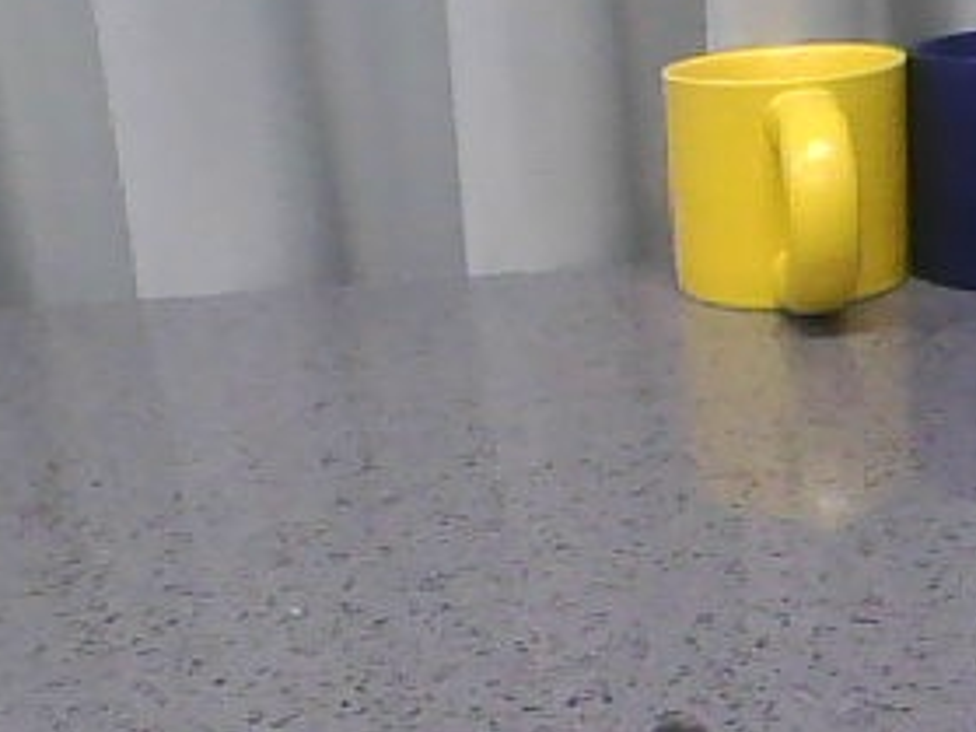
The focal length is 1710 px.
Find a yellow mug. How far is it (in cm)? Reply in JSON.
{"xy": [785, 134], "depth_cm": 57.6}
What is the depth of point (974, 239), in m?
0.616
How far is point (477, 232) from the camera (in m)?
0.705
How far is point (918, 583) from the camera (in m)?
0.389
